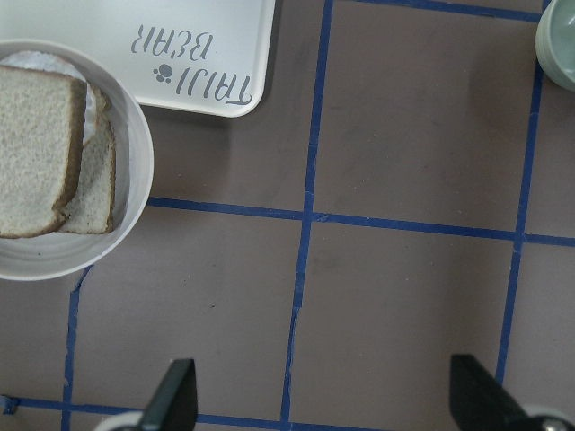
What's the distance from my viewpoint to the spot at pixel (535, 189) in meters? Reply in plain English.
From the viewpoint of this photo, the spot at pixel (535, 189) is 0.461 meters away.
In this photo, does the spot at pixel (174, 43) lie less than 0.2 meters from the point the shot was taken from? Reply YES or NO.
NO
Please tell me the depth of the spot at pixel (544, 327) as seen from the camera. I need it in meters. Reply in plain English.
The spot at pixel (544, 327) lies at roughly 0.472 meters from the camera.
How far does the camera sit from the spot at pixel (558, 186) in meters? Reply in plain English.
The depth at the spot at pixel (558, 186) is 0.461 meters.
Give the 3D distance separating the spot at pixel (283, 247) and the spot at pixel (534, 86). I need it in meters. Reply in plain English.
Between the spot at pixel (283, 247) and the spot at pixel (534, 86), the distance is 0.325 meters.
